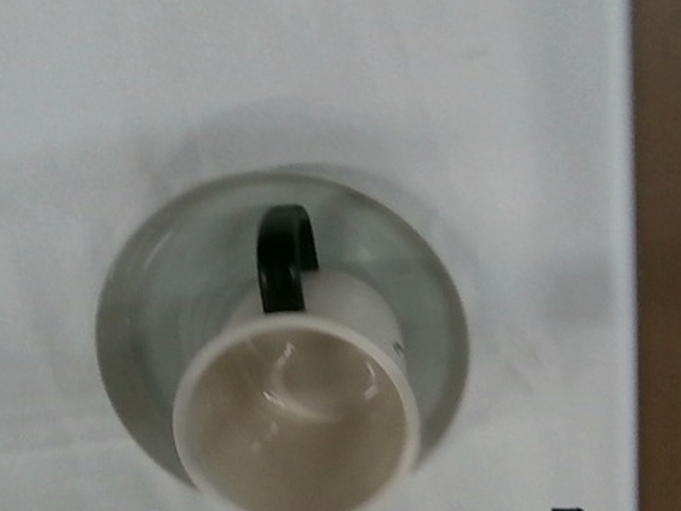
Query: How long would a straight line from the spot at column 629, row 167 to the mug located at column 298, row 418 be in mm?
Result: 203
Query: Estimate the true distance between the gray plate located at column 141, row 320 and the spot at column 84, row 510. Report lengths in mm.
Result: 130
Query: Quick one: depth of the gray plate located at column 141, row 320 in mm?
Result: 340
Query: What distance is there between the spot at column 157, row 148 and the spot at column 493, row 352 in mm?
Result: 193
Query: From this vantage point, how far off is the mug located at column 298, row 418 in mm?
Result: 334
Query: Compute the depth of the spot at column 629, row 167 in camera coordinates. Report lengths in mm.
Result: 299
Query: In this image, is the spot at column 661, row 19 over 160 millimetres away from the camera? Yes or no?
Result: Yes.
